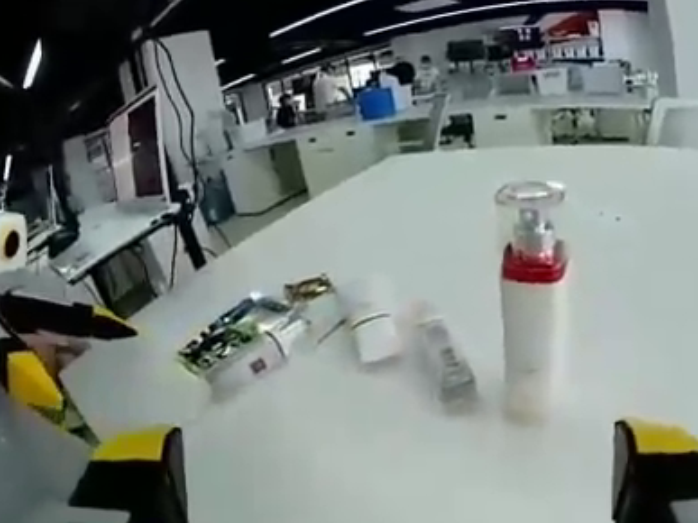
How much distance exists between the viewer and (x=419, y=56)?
5250mm

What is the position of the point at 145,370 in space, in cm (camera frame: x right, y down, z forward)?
(-27.5, 14.2, 44.0)

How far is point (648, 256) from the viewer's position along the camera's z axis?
365 millimetres

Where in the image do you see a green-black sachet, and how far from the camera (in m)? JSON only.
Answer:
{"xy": [217, 343], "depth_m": 0.450}

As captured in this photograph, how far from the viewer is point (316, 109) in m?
4.60

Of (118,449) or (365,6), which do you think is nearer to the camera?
(118,449)

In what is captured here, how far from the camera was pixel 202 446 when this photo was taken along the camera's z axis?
299 mm

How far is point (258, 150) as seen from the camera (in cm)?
383.1

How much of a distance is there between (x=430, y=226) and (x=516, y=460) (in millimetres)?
460

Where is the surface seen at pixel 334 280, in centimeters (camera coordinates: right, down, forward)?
(-2.1, 2.7, 53.5)

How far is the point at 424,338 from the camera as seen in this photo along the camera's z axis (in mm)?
325

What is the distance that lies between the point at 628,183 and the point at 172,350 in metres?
0.85

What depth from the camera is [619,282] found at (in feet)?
1.13

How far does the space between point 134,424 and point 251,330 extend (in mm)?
188

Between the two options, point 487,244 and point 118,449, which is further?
point 487,244

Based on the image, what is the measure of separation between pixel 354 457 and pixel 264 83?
20.147 ft

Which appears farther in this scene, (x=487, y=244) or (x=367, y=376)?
(x=487, y=244)

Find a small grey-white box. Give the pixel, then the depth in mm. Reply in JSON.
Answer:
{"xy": [448, 359], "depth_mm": 286}

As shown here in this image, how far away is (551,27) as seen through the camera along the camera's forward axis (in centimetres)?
429.4
